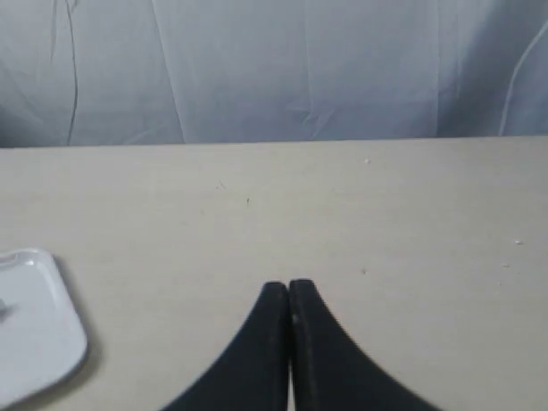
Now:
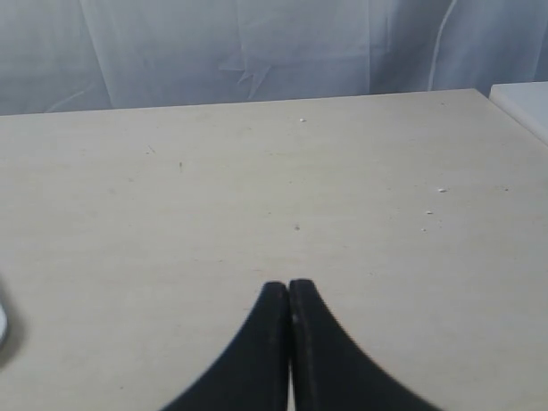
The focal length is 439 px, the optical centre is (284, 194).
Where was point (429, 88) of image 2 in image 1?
[500, 134]
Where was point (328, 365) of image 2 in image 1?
on the gripper
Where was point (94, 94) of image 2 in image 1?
[168, 130]
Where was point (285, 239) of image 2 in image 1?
[350, 281]
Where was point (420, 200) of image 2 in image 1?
[495, 250]
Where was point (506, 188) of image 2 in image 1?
out of view
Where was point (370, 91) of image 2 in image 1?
[437, 135]
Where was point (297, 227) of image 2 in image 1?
[364, 270]
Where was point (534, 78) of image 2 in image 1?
out of view
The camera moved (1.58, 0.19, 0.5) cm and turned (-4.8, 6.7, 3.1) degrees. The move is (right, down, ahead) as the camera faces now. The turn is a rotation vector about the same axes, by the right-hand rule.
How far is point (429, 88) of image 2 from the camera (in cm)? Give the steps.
Same point in image 1: (500, 134)
Lens distortion: small
With the camera's turn undone = (500, 134) rotated by (4.8, -6.7, -3.1) degrees = (438, 90)
Parallax in x = 438 − 429 = 9 px, too small to triangulate
Depth ≈ 80.6 cm
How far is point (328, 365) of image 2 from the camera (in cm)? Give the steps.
Same point in image 1: it moves with the camera, so can't triangulate
Depth ≈ 7.6 cm
